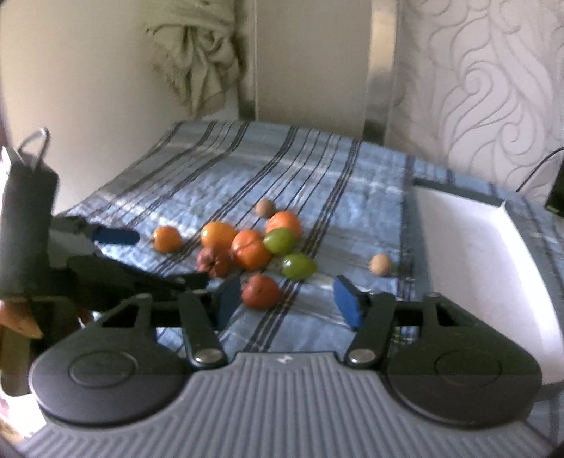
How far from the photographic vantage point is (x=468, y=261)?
0.836 feet

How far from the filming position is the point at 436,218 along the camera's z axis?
319mm

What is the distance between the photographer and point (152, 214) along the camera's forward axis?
331 mm

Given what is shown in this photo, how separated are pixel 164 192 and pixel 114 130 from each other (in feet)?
0.957

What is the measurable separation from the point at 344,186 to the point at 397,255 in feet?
0.508

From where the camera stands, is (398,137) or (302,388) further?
(398,137)

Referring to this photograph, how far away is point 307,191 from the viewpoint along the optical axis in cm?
38.0

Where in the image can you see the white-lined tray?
[494, 268]

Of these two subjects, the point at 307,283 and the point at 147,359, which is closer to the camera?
the point at 147,359

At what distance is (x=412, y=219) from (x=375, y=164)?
179mm

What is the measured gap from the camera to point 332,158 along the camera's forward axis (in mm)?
463

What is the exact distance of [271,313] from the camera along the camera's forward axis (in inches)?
8.29

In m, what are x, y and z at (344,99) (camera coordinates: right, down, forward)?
(0.135, -0.268, 0.547)

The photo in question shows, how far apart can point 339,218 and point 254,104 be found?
461mm

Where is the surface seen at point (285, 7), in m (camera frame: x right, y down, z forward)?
(-0.001, -0.488, 0.469)

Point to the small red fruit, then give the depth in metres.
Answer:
[260, 291], 0.206 metres

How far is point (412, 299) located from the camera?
0.223 meters

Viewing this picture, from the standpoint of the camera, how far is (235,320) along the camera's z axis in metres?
0.202

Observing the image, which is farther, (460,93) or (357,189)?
(460,93)
